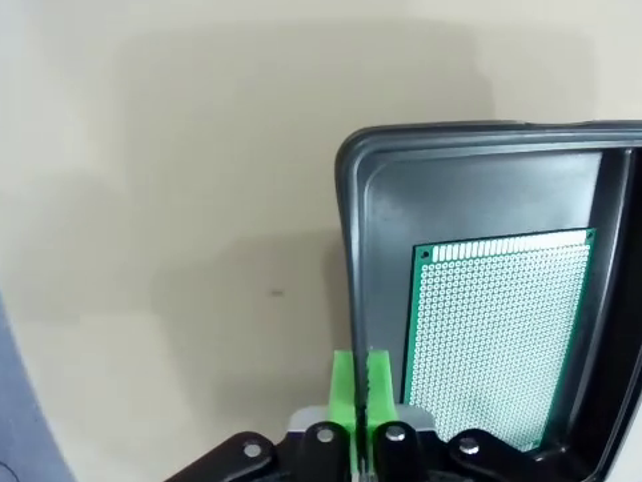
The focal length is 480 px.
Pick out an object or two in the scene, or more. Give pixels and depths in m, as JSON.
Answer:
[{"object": "green BCB", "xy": [502, 334], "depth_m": 0.164}]

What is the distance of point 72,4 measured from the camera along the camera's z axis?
139mm

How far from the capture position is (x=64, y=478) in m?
1.151

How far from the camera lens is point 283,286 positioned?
0.190m

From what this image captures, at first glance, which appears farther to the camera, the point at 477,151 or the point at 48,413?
the point at 48,413

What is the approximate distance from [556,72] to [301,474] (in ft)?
0.644

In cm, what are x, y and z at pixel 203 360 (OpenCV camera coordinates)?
(-4.9, 4.9, 19.1)

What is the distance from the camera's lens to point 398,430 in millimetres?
106

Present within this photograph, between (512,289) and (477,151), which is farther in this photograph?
(512,289)

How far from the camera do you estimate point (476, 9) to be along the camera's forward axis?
0.175m

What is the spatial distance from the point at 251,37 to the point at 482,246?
10.7cm

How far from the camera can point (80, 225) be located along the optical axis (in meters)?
0.163

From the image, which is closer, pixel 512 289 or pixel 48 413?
pixel 512 289

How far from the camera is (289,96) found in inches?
6.63

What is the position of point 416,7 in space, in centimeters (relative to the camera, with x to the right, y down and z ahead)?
(3.6, -9.1, 16.9)

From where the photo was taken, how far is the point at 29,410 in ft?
3.499

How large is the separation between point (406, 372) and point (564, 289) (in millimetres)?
67

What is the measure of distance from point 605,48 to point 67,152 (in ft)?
0.798
